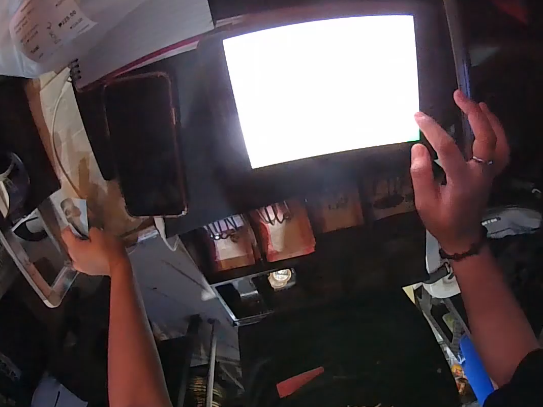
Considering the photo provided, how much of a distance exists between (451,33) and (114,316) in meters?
0.494

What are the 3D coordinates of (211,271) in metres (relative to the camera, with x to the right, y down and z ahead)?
(-0.088, 0.096, 0.439)

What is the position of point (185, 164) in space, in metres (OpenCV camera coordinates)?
(-0.086, -0.039, 0.302)

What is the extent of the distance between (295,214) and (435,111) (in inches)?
8.68

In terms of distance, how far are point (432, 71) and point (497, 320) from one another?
262mm

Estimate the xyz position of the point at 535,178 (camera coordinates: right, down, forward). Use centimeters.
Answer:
(50.8, -6.6, 44.8)

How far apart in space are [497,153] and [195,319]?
1461mm

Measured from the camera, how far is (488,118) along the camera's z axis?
21.4 centimetres

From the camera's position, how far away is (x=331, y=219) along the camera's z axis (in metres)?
0.409

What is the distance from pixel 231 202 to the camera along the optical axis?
327 millimetres

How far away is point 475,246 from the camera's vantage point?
0.852 feet

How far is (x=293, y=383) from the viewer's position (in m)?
0.357

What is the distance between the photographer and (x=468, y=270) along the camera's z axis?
10.44 inches

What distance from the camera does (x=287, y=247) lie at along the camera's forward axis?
0.410 m

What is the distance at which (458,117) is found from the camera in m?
0.254

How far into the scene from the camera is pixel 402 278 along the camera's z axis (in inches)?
16.44
